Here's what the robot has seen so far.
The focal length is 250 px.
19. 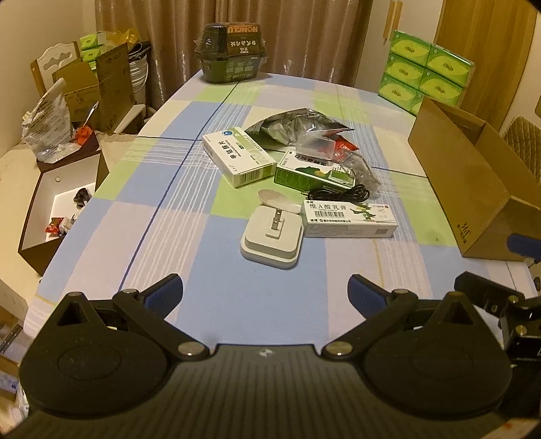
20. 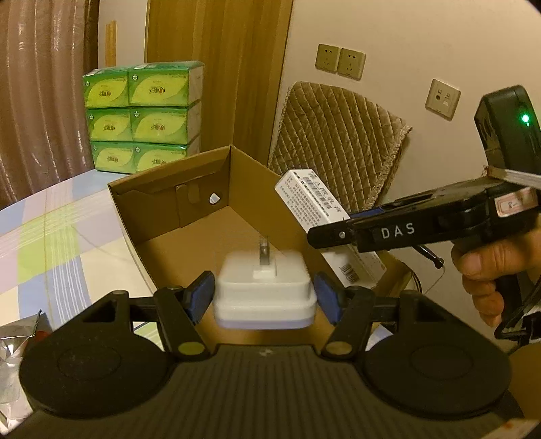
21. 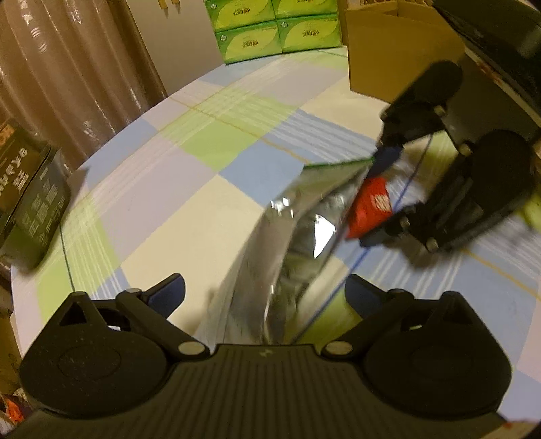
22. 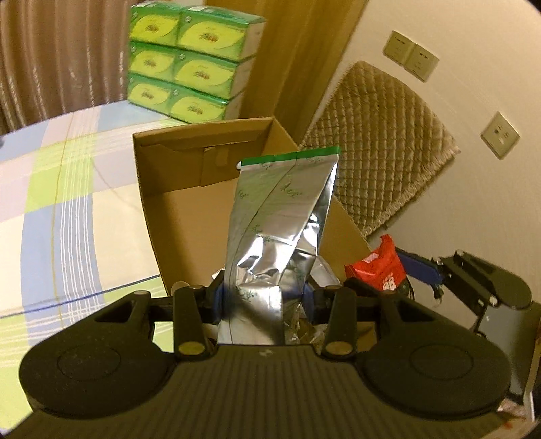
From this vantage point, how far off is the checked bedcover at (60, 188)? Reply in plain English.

From where the picture was taken, the checked bedcover at (60, 188) is about 331 mm away.

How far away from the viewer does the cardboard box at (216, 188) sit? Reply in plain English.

The camera sees the cardboard box at (216, 188) at a depth of 422 mm.

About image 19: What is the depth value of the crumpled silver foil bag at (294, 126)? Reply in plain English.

The range from the camera to the crumpled silver foil bag at (294, 126) is 417 mm.

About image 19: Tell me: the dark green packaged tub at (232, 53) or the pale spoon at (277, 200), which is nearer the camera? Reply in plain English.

Between the pale spoon at (277, 200) and the dark green packaged tub at (232, 53), the nearer to the camera turns out to be the pale spoon.

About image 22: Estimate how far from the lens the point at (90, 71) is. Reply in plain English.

Measured from the camera, the point at (90, 71) is 943 mm away.

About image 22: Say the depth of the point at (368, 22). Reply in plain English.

As far as I can tell, the point at (368, 22) is 578 mm from the camera.

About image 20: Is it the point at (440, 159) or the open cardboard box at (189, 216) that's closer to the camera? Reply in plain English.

Comparing the point at (440, 159) and the open cardboard box at (189, 216), the smaller distance from the camera belongs to the open cardboard box at (189, 216).

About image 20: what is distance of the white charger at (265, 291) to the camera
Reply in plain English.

The z-distance from the camera to the white charger at (265, 291) is 131 mm.

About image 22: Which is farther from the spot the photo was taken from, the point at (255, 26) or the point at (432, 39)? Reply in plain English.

Measured from the camera, the farther of the point at (255, 26) and the point at (432, 39) is the point at (432, 39).

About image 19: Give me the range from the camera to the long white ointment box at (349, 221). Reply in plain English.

Measured from the camera, the long white ointment box at (349, 221) is 295 mm away.

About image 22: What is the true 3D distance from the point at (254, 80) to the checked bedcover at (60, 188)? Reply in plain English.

The straight-line distance between the point at (254, 80) and the checked bedcover at (60, 188) is 574 mm.

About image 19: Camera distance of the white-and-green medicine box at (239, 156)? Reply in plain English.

From where the picture was taken, the white-and-green medicine box at (239, 156) is about 366 mm away.

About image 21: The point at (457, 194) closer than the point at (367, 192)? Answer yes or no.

Yes

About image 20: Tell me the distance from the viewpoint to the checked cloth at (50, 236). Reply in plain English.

Measured from the camera, the checked cloth at (50, 236) is 349 mm away.

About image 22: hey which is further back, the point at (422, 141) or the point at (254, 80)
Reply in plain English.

Of the point at (422, 141) and the point at (254, 80), the one with the larger depth is the point at (254, 80).

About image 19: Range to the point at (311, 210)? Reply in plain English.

The camera sees the point at (311, 210) at a depth of 301 mm.

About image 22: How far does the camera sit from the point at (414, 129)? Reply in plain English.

The point at (414, 129) lies at roughly 549 mm from the camera.

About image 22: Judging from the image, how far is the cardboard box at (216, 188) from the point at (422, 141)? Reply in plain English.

The direct distance between the cardboard box at (216, 188) and the point at (422, 141) works out to 515 mm.

